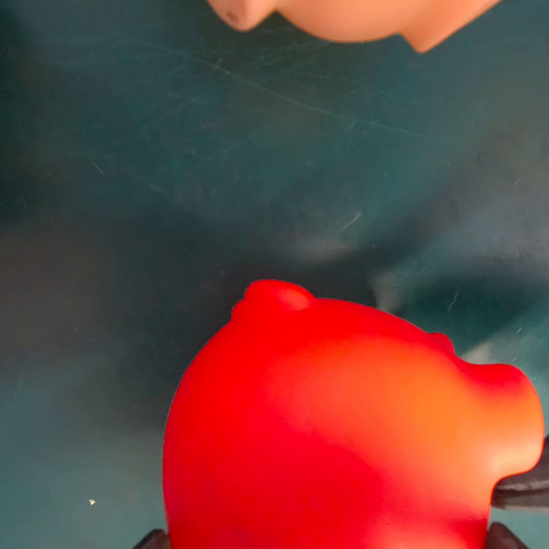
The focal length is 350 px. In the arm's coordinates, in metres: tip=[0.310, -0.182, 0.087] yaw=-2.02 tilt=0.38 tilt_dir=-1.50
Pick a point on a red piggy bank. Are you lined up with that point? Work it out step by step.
Red piggy bank: pixel (343, 442)
Spot straight below the gripper: (326, 517)
Gap right in the picture ~ 0.004 m
Gap up in the picture ~ 0.024 m
Picture right, in the arm's axes = (cos(yaw), sin(yaw)) = (cos(-2.02), sin(-2.02)) = (-0.434, -0.901)
Picture up, in the arm's axes = (-sin(yaw), cos(yaw)) = (0.901, -0.434)
Move = gap right * picture right + gap up * picture up = 0.004 * (-0.434, -0.901) + 0.024 * (0.901, -0.434) = (0.020, -0.014) m
New position = tip + move = (0.310, -0.182) + (0.020, -0.014) = (0.330, -0.196) m
Distance to move = sqrt(0.020**2 + (-0.014)**2) = 0.024 m
Lined up (within 0.02 m)? 0.024 >= 0.02, so no
